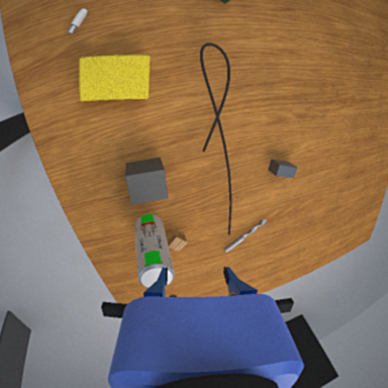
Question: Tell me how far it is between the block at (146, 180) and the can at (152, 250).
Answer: about 0.101 m

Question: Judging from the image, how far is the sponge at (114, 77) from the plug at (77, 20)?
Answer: about 0.109 m

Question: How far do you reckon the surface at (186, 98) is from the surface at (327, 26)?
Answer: about 0.333 m

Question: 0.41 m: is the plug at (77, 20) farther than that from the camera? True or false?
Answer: false

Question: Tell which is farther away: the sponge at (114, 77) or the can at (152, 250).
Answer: the can

